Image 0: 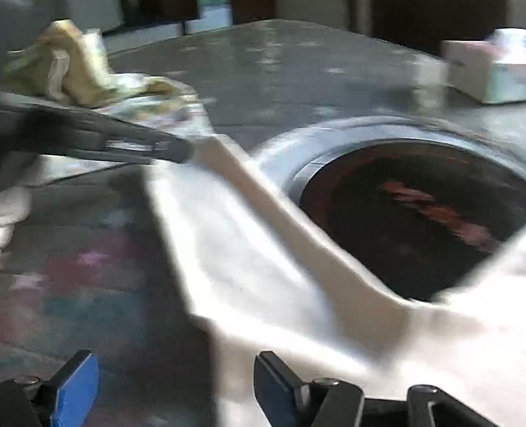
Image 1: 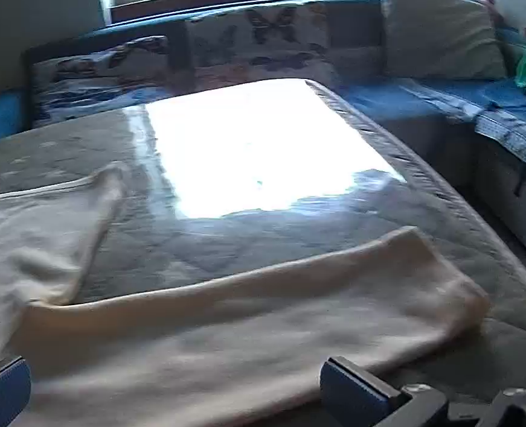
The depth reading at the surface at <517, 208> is one hundred twenty-eight centimetres.
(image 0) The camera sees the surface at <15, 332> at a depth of twenty-two centimetres.
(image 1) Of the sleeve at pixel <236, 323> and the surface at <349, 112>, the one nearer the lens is the sleeve at pixel <236, 323>.
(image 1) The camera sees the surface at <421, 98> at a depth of one hundred sixty centimetres.
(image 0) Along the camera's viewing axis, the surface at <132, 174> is thirty-five centimetres out.
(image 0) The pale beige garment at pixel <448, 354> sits twenty centimetres from the camera.
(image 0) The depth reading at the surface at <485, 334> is twenty-one centimetres.
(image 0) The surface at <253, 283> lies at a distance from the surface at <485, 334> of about thirteen centimetres.
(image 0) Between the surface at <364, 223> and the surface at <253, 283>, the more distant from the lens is the surface at <364, 223>.
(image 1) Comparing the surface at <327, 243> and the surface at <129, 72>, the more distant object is the surface at <129, 72>.
